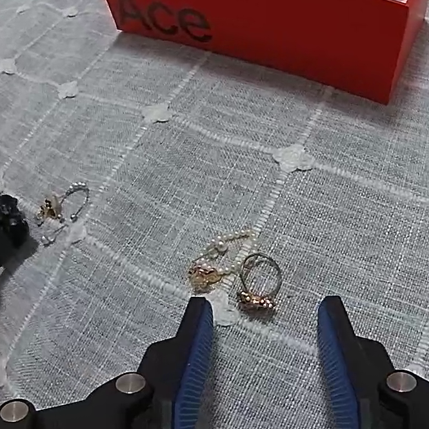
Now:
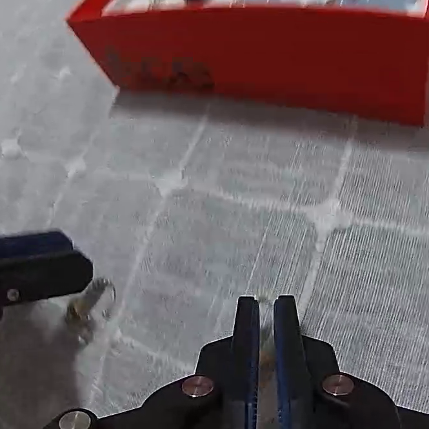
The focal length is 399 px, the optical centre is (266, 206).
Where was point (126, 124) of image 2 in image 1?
[122, 61]
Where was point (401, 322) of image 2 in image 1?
[345, 254]
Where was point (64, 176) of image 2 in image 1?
[54, 97]
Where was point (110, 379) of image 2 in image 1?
[67, 274]
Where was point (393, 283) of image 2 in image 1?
[341, 221]
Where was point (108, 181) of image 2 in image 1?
[96, 105]
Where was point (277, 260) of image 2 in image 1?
[241, 188]
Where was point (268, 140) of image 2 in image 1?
[250, 92]
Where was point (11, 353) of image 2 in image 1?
out of view
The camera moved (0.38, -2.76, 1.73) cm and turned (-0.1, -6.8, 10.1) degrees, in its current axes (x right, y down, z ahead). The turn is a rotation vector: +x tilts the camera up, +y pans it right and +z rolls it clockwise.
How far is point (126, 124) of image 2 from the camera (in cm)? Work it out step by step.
In image 1: (122, 61)
Lens distortion: too large to triangulate
Estimated depth: about 20.7 cm
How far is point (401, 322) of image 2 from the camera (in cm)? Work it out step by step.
In image 1: (345, 254)
Lens distortion: too large to triangulate
Estimated depth: about 12.3 cm
